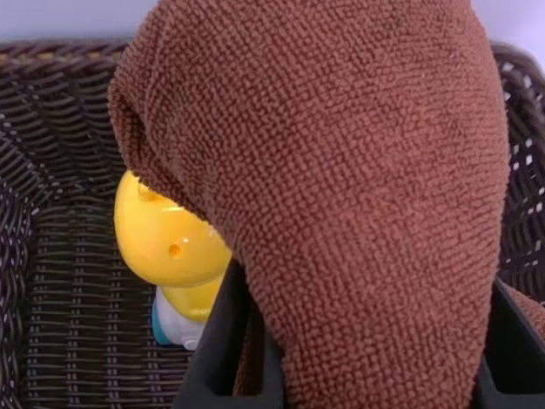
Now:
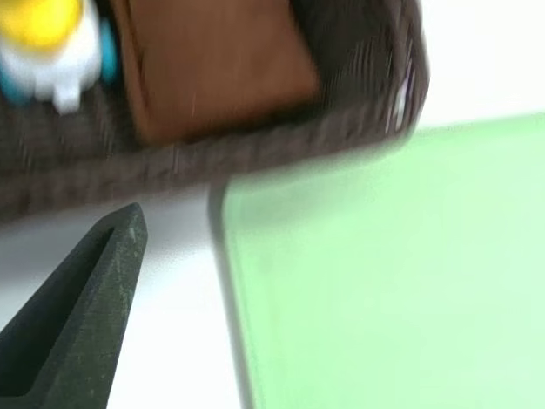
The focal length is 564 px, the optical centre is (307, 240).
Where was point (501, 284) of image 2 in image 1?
out of view
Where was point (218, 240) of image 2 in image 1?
out of view
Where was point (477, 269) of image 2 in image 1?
out of view
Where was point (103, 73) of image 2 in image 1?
hidden
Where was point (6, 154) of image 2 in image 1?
[137, 394]
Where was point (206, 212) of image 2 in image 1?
out of view
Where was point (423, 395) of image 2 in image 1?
out of view
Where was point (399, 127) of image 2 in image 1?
out of view
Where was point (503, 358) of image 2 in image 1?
out of view
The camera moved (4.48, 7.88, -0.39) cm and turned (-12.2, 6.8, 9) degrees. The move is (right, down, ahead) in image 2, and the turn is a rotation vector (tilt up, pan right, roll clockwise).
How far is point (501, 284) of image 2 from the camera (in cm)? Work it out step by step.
In image 1: out of view, so can't triangulate
Estimated depth ≈ 32.4 cm
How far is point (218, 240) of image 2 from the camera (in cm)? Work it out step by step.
In image 1: out of view, so can't triangulate
Estimated depth ≈ 31.6 cm
